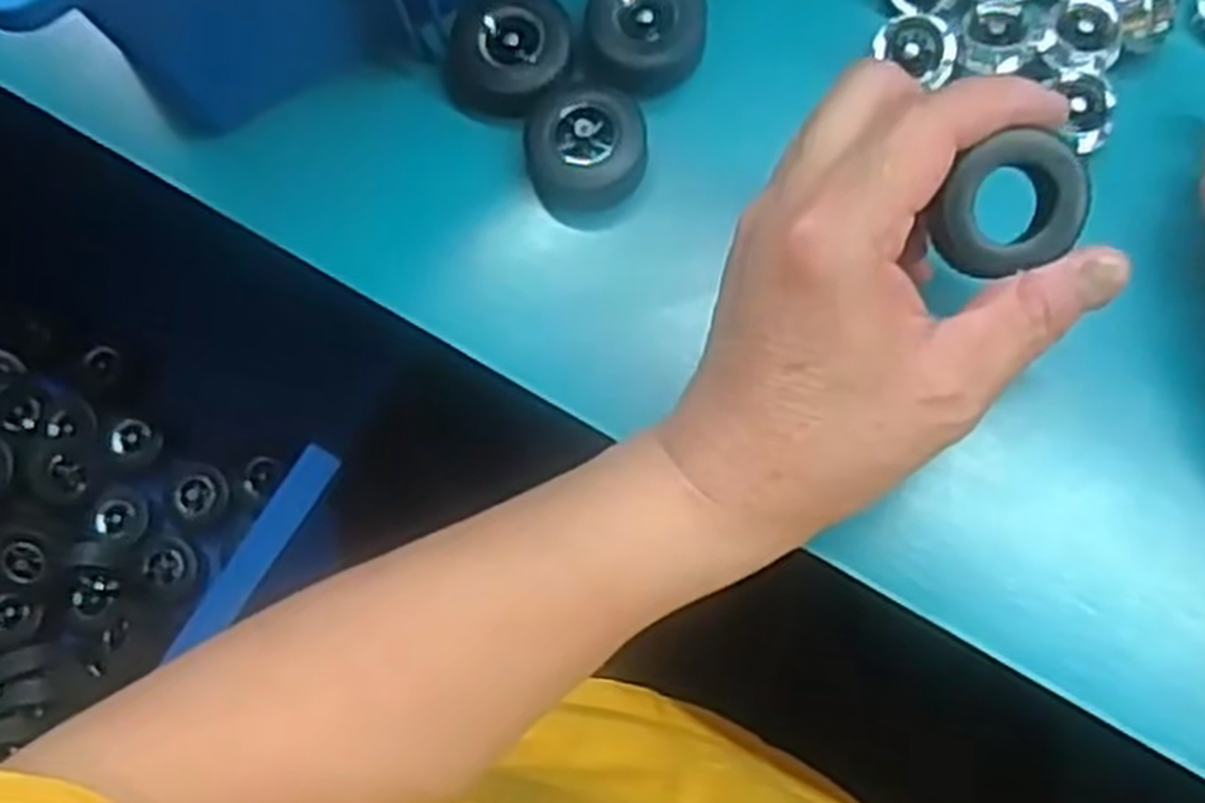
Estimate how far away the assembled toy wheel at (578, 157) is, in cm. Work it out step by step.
Endpoints: (583, 85), (583, 227)
True size ≈ 4.4 cm
Size in pixels = 227 − 85 = 142 px
Focal length ≈ 1110 px
Distance from the camera = focal length × true size ÷ size in pixels = 1110 × 4.4 ÷ 142 = 34.4 cm
